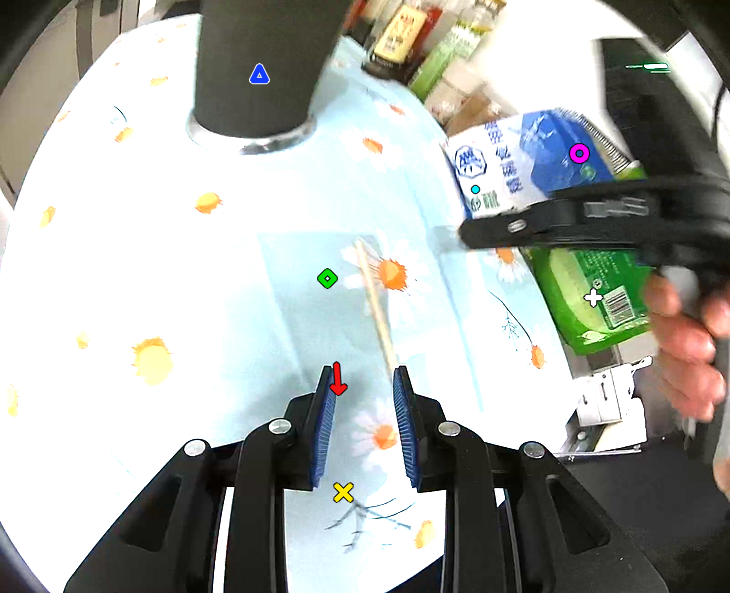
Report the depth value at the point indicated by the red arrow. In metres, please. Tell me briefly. Approximately 0.15 m.
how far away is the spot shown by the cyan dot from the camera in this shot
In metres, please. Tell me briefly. It's 0.24 m away.
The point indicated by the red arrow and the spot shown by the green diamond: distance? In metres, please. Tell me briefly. Best guess: 0.07 m.
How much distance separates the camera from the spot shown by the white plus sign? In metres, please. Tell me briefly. It's roughly 0.21 m from the lens.
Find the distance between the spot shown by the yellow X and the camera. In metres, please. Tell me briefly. It's about 0.13 m away.
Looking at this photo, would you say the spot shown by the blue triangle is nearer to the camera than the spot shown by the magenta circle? yes
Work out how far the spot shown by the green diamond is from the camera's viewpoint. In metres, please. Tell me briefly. The camera is 0.17 m from the spot shown by the green diamond.
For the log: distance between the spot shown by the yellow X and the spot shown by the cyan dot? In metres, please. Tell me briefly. Just about 0.27 m.
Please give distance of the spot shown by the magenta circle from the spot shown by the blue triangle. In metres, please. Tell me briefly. They're about 0.27 m apart.
